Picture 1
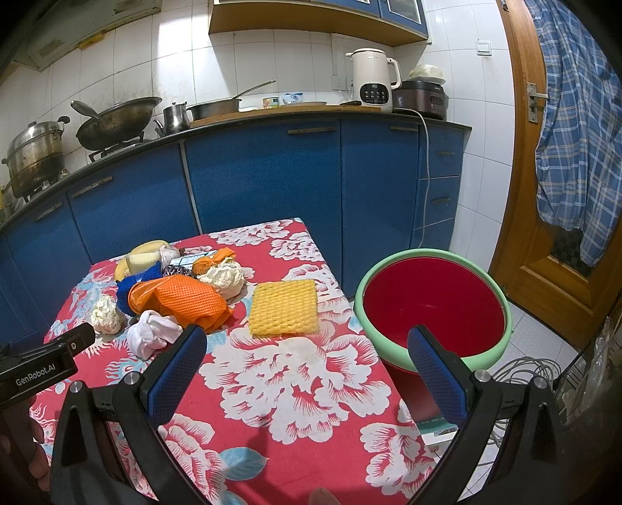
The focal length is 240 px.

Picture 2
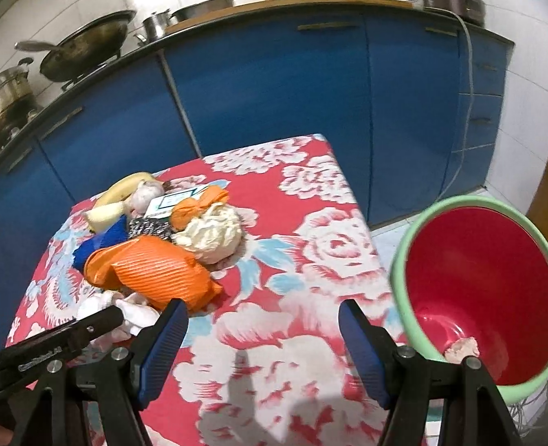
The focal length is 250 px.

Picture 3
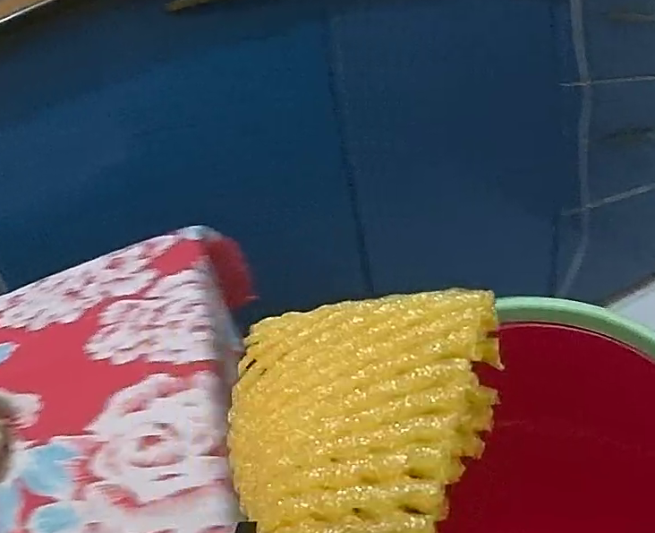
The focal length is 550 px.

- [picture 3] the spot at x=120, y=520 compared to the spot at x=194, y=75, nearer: The spot at x=120, y=520
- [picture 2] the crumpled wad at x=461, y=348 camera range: 29.1 cm
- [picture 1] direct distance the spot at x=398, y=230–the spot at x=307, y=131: 58.4 cm
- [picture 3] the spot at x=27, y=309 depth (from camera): 41.2 cm
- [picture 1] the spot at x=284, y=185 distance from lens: 68.3 cm
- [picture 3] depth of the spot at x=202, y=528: 20.2 cm
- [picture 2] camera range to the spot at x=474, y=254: 28.1 cm
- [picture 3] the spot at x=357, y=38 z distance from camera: 65.2 cm
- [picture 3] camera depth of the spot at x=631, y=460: 29.1 cm
